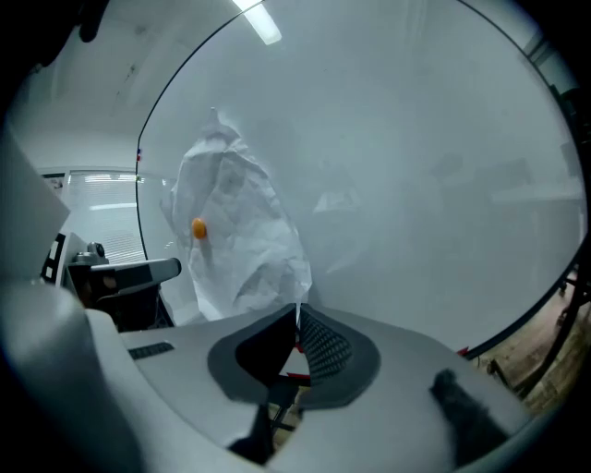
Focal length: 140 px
the paper @ (238, 236) z-depth (centimetres) = 14.9
the magnet @ (199, 229) z-depth (centimetres) = 16.8
the spot at pixel (286, 276) z-depth (centimetres) = 12.8
the spot at pixel (392, 146) z-depth (centimetres) = 8.6
the spot at pixel (217, 136) z-depth (centimetres) = 14.2
the spot at pixel (176, 171) z-depth (centimetres) = 19.2
distance camera to the spot at pixel (181, 150) (centimetres) = 18.2
closer one (the spot at pixel (338, 210), the spot at pixel (270, 289)) = spot at pixel (338, 210)
